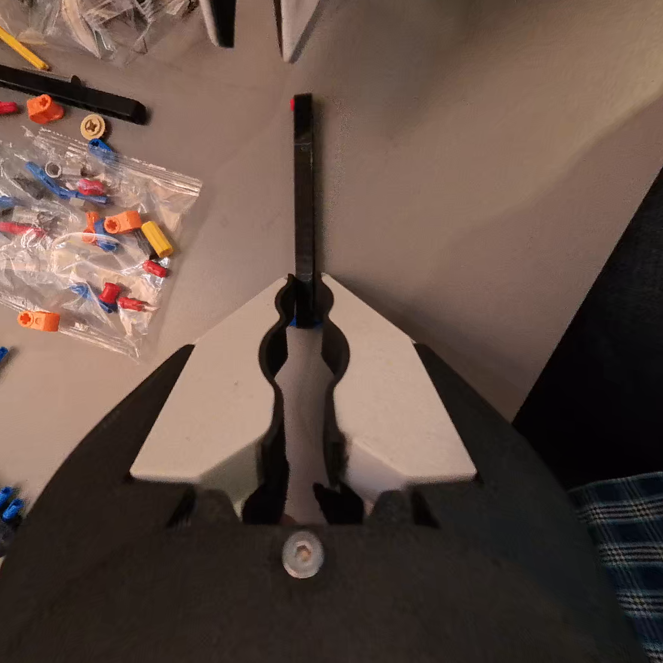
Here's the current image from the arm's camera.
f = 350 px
The distance from the camera to the point at (411, 93) comes out to 149 mm.
The point at (243, 260) and the point at (367, 355) differ in depth, and the closer of them is the point at (367, 355).
The distance between the lens and the point at (543, 340) is 148 mm.
Seen from the camera, the point at (375, 31) lies at a depth of 149 mm.
The point at (462, 383) sits 86 mm from the camera.
As the crow flies, the point at (543, 340) to the point at (367, 355) is 95 mm.
The distance from the camera to the point at (611, 196) comes out to 146 mm.
